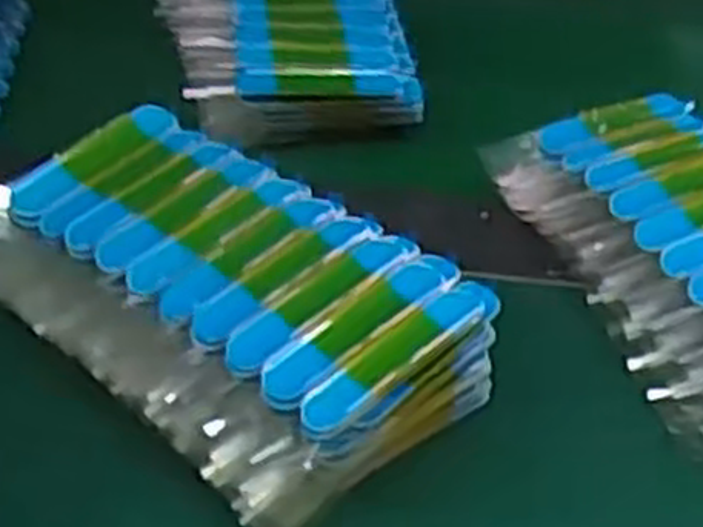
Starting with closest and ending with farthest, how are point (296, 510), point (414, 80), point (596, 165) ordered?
point (296, 510)
point (596, 165)
point (414, 80)

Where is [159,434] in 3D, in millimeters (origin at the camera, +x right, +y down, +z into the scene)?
(-53, 48, 344)

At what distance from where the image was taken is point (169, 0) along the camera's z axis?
53.0cm

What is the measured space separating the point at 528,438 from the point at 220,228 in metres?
0.12

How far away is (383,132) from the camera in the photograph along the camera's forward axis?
0.48m

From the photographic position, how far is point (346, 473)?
0.33 m

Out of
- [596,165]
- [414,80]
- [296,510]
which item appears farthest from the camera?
[414,80]

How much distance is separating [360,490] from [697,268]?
128mm

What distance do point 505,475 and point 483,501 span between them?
0.01 metres

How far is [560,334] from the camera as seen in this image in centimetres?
38.0

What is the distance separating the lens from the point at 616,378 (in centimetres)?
36.4

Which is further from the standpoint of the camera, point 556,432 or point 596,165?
point 596,165

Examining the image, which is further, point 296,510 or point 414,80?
point 414,80

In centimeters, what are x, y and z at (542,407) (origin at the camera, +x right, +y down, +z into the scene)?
(5.8, 4.4, 36.0)

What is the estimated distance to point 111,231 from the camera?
0.38 m

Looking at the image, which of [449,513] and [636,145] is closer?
[449,513]

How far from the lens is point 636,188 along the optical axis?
1.315ft

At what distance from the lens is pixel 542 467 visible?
34.3 centimetres

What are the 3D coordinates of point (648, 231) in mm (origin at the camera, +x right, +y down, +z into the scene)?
(97, -11, 387)

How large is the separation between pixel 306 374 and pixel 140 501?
0.06m

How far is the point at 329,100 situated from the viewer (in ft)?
1.52

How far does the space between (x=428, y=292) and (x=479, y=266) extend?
69 millimetres

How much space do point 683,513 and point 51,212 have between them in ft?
0.70
